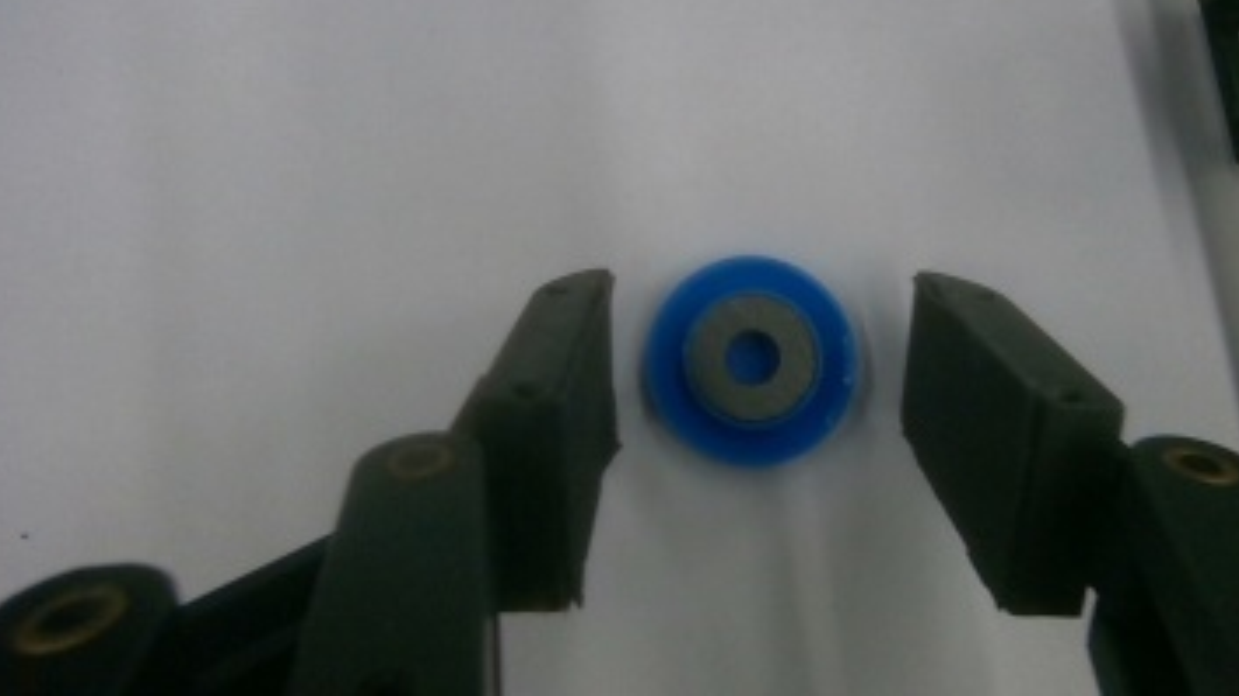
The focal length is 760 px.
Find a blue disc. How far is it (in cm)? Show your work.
Location: (750, 344)
Opposite edges: (678, 287), (826, 436)
Apparent size = √((826 - 678)² + (436 - 287)²) = 210 px
True size ≈ 2.9 cm
Distance = focal length · true size / apparent size = 760 · 2.9 / 210 = 10.5 cm
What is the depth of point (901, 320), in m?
0.11
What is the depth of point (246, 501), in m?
0.11
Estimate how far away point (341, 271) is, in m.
0.12
